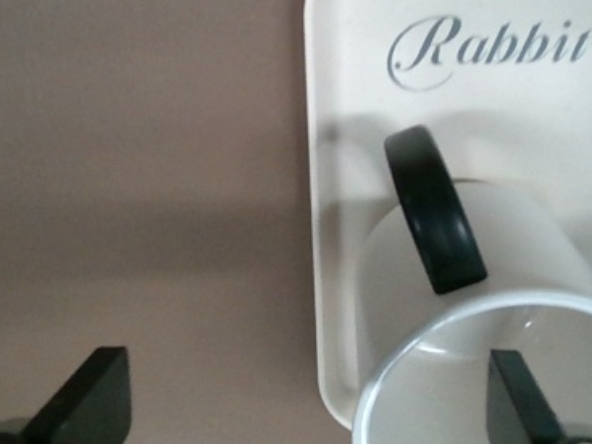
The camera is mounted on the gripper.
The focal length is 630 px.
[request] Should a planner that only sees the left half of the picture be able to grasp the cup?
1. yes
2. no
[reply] 2.
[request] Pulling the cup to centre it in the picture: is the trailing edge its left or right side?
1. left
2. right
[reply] 2.
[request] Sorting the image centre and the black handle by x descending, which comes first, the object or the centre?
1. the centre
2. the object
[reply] 2.
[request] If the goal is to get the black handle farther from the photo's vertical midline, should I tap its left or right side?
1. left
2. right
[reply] 1.
